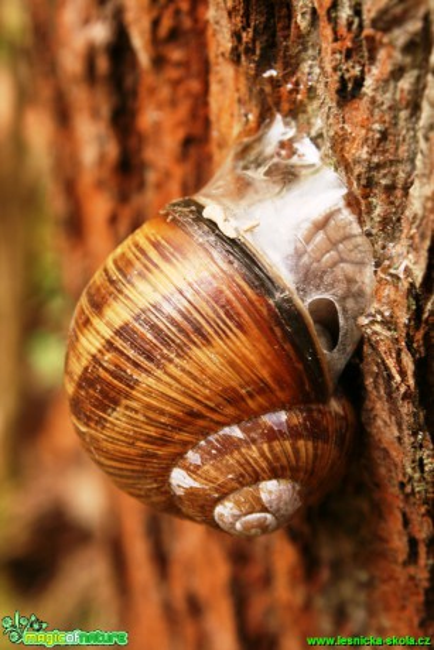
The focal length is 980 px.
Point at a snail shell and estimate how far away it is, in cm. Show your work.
Pixel: (225, 346)
Opposite edges: (177, 513), (287, 126)
Span in pixels = √((287 - 177)² + (513 - 126)²) = 402 px
Actual span ≈ 4.5 cm
Distance = focal length · actual span / span in pixels = 980 · 4.5 / 402 = 11.0 cm
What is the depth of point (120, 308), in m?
0.11
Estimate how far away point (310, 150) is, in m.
0.11
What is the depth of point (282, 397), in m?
0.11
